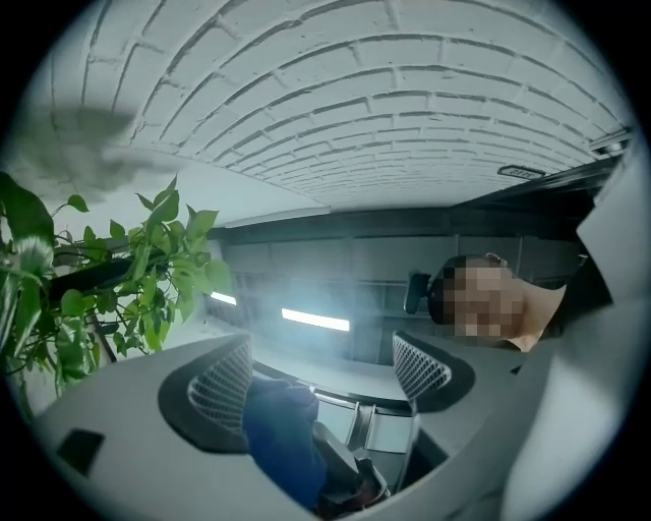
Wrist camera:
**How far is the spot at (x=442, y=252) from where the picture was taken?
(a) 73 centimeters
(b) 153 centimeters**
b

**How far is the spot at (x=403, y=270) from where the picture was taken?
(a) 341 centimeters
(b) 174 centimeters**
b

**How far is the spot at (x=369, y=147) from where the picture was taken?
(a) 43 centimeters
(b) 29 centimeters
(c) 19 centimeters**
a

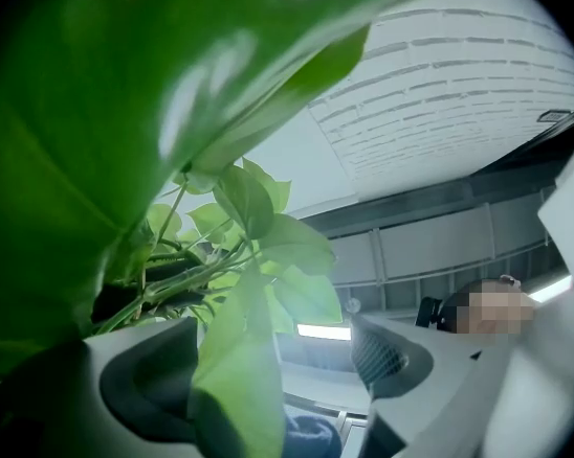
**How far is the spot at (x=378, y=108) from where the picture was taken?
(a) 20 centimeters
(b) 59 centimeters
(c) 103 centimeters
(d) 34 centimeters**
d

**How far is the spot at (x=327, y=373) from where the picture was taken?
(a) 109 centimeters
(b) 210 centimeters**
b

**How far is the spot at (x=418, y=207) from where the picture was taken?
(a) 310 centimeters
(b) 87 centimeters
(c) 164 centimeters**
c

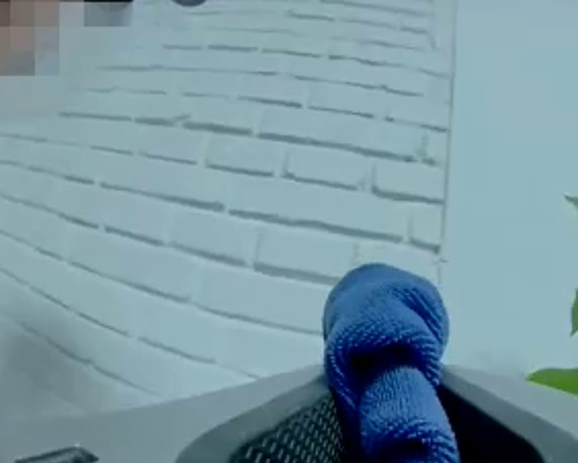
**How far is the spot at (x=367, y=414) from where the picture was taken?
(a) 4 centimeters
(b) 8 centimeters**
b

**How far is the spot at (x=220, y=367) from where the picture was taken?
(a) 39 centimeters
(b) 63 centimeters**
a

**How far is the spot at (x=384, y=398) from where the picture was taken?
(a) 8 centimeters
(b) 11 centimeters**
a

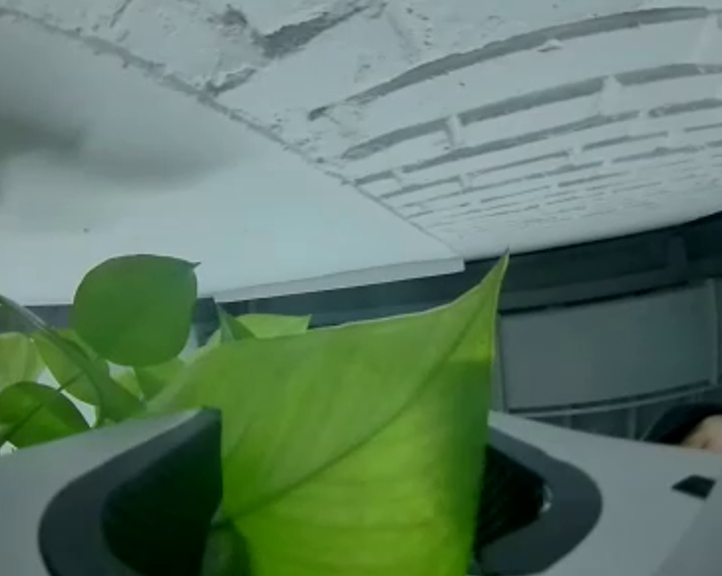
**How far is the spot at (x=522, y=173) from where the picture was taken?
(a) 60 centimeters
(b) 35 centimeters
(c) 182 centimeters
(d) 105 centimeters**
b

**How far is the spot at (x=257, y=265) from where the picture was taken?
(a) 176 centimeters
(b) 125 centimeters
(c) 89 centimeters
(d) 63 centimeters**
c

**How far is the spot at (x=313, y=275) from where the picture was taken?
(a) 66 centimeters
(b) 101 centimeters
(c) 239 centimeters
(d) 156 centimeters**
d

